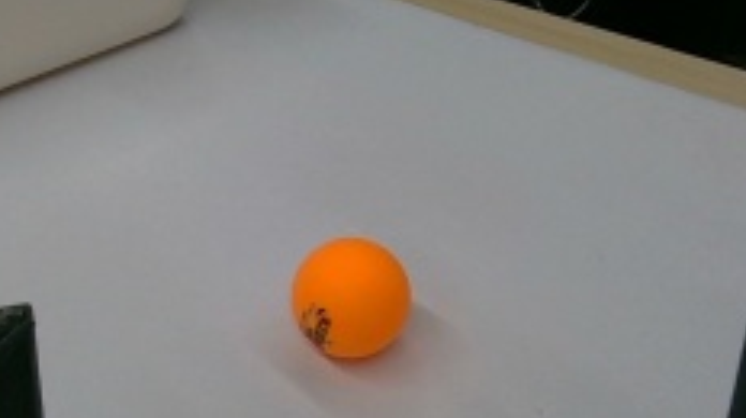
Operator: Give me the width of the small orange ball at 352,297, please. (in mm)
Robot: 39 millimetres
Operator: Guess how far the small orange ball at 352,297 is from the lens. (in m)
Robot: 0.219 metres
